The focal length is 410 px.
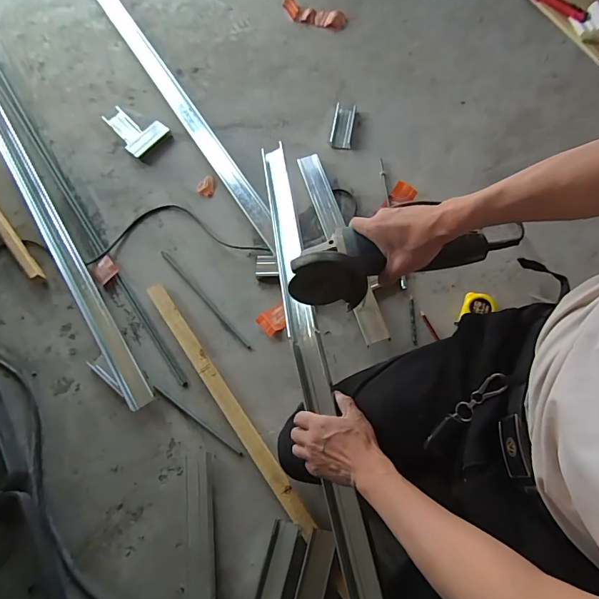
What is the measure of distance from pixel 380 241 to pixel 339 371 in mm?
359

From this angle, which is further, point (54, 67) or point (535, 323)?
point (54, 67)

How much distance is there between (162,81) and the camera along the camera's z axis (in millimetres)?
1113

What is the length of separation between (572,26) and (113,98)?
46.70 inches

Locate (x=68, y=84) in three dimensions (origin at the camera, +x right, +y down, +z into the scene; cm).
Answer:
(-59.0, -55.3, 116.6)

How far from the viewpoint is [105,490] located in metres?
0.781

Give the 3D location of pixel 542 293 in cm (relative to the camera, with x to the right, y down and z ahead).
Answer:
(49.5, -1.1, 79.0)

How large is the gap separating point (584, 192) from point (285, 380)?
1.911 ft

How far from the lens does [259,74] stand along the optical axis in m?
1.110

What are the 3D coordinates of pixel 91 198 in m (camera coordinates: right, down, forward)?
(-0.482, -0.233, 1.030)

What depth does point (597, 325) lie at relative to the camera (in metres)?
0.336

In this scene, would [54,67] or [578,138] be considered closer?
[578,138]

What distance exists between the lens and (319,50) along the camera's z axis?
3.691ft

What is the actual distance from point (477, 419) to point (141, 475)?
0.630 metres

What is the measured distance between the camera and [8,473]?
2.531 feet

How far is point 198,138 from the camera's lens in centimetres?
105.0

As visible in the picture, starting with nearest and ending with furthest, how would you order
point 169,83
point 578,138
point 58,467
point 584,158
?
point 584,158
point 58,467
point 578,138
point 169,83

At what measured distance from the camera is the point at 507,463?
43.0 cm

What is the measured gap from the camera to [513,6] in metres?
1.107

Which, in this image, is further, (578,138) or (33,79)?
(33,79)

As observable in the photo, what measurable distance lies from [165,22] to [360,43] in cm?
53.7

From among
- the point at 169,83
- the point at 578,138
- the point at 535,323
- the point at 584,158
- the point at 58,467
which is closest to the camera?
the point at 584,158

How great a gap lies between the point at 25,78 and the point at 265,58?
2.093 feet
